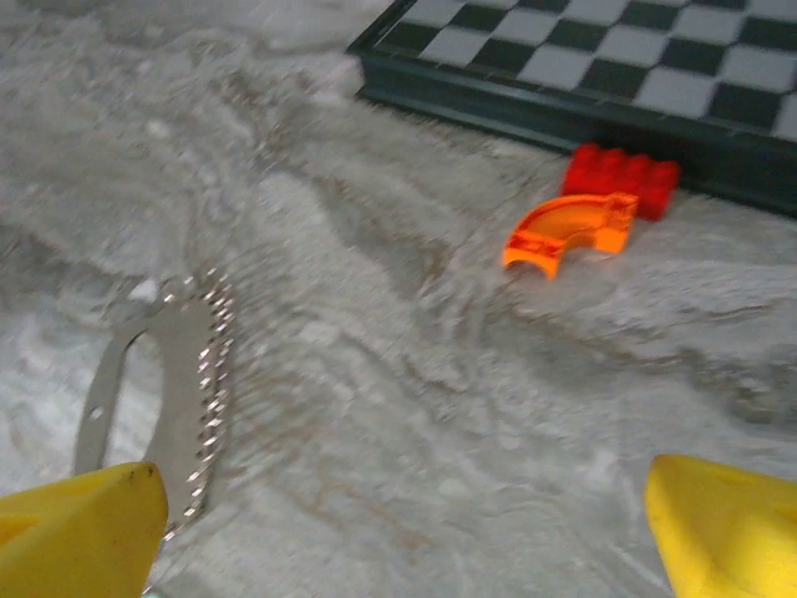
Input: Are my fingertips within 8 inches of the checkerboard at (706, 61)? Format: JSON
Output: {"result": false}
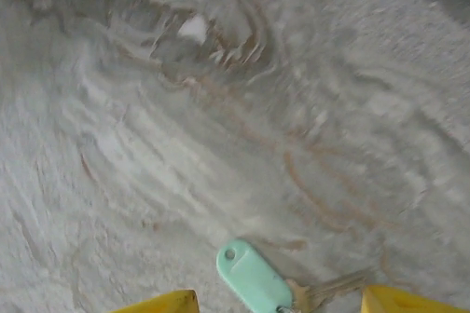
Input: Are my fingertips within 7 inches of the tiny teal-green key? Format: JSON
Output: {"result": true}
